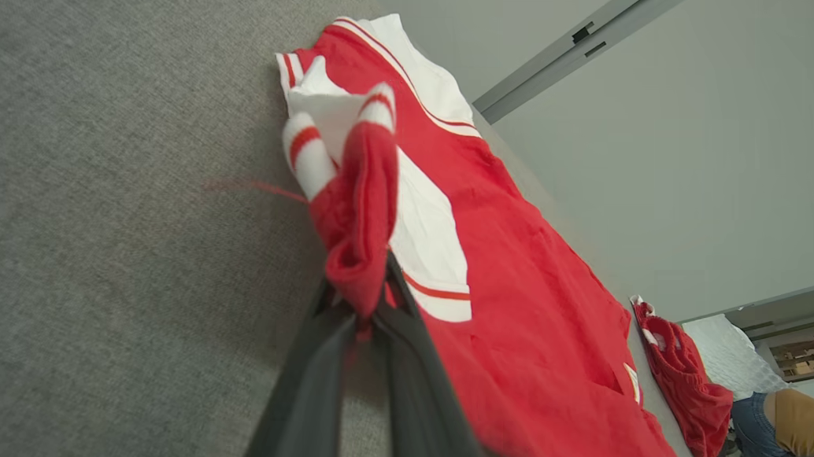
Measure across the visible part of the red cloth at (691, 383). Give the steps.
True span ≈ 15.3 cm
Opposite edges: (660, 317), (722, 446)
Span in pixels = √((722 - 660)² + (446 - 317)²) = 143 px
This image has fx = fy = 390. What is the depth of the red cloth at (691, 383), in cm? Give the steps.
Distance from the camera = focal length · true span / span in pixels = 390 · 15.3 / 143 = 41.7 cm
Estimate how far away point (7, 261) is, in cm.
10.1
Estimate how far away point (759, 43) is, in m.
0.556
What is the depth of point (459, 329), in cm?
19.8
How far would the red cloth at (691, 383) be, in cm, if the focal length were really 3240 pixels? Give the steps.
Distance from the camera = focal length · true span / span in pixels = 3240 · 15.3 / 143 = 346.7 cm
